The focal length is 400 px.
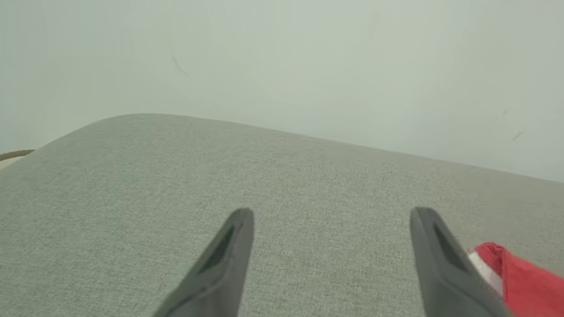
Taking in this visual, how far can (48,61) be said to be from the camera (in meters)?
0.775

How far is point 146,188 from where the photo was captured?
0.357 metres

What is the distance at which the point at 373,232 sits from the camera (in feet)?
1.002

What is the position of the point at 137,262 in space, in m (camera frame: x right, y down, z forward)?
(-0.097, 0.071, 0.269)

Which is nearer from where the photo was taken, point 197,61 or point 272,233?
point 272,233

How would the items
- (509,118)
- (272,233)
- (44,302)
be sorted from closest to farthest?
(44,302) < (272,233) < (509,118)

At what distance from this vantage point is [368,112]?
2.168 ft

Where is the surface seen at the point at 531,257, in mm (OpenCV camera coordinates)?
(198, 77, 282)

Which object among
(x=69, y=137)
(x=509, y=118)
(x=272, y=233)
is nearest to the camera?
(x=272, y=233)

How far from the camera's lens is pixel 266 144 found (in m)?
0.468

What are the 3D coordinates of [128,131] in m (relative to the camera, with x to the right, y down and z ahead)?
(-0.180, -0.031, 0.492)

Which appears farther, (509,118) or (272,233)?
(509,118)

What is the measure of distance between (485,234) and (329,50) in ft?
1.373

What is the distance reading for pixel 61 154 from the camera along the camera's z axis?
432mm

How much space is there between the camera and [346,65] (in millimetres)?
644

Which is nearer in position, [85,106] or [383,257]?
[383,257]

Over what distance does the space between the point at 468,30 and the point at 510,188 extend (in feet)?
0.955

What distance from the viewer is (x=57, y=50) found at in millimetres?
761

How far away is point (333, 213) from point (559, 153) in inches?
19.93

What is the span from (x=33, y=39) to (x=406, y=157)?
695 millimetres

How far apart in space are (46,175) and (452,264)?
1.306 feet

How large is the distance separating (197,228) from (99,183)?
4.76 inches

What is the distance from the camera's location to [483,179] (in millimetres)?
414
